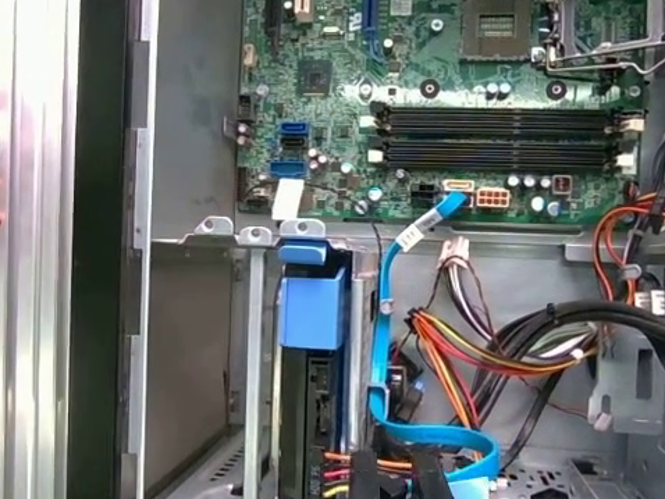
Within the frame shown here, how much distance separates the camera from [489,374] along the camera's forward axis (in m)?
0.292

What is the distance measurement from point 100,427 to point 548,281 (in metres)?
0.265

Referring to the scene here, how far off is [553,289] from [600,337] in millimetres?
60

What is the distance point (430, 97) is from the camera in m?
0.343

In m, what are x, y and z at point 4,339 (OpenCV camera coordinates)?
(-0.243, 0.067, 0.414)

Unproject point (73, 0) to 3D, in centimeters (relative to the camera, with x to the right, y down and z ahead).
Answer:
(-18.7, -18.0, 40.8)

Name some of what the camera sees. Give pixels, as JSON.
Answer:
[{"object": "blue cable", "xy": [387, 268]}]

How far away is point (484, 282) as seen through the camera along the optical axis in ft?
1.137

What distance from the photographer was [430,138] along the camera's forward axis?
0.341m

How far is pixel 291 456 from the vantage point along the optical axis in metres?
0.213

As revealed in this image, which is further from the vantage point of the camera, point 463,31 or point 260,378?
point 463,31

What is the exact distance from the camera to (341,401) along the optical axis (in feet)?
0.712

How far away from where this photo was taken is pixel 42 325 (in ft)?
1.346

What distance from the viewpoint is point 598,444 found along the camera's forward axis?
0.336 metres

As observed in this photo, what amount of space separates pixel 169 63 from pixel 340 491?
0.213 m

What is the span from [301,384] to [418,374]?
15.9 centimetres

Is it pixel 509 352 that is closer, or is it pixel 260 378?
pixel 260 378

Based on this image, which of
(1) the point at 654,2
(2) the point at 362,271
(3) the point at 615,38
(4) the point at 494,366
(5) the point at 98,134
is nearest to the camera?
(5) the point at 98,134
